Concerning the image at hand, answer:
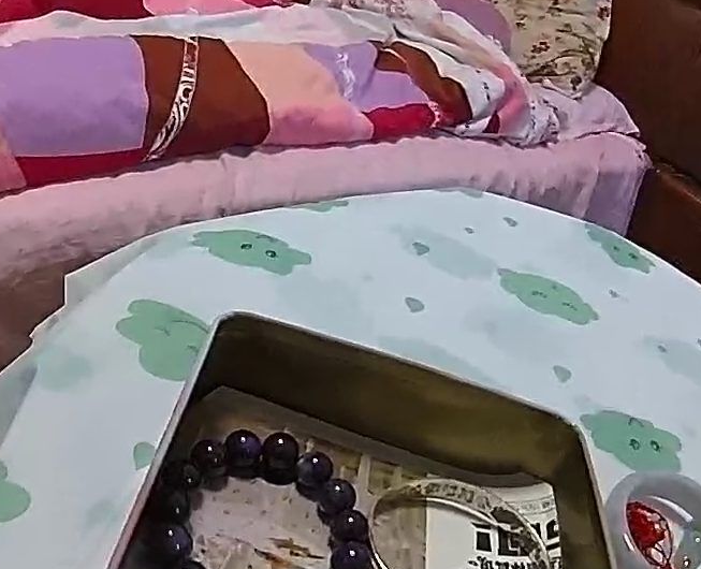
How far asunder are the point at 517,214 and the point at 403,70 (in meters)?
0.742

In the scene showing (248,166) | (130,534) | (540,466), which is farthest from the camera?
(248,166)

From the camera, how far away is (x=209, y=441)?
224 millimetres

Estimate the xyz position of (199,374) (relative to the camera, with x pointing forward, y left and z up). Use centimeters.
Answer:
(20.9, 4.9, -2.9)

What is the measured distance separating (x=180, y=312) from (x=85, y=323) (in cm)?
4.5

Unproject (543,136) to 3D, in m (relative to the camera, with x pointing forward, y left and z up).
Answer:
(1.311, -0.406, 0.312)

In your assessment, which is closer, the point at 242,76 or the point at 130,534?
the point at 130,534

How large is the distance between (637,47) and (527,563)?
1.667m

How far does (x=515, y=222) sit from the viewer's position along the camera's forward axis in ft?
1.614

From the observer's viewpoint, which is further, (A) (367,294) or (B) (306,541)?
(A) (367,294)

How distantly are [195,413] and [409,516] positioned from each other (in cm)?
9.1

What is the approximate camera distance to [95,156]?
724 mm

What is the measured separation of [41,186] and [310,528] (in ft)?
1.973

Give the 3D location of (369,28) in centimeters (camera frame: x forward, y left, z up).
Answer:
(127.2, -5.8, 51.9)

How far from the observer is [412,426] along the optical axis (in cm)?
26.0

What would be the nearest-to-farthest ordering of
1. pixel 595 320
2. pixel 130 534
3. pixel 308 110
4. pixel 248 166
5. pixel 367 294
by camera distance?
pixel 130 534 → pixel 367 294 → pixel 595 320 → pixel 248 166 → pixel 308 110

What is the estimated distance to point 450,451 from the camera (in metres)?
0.265

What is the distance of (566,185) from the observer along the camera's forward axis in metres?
1.288

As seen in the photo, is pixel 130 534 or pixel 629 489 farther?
pixel 629 489

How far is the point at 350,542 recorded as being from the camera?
20.6 centimetres

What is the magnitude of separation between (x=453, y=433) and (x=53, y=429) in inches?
6.18

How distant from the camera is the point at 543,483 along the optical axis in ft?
0.852

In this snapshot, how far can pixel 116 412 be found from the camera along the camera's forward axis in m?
0.239
